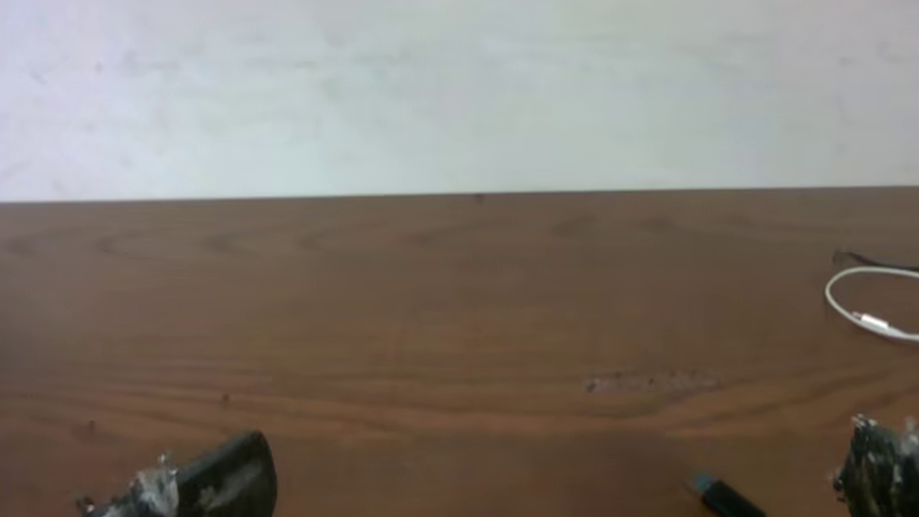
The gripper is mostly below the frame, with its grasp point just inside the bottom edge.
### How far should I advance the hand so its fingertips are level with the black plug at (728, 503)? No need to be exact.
Roughly 14 cm.

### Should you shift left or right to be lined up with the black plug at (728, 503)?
Right, I think.

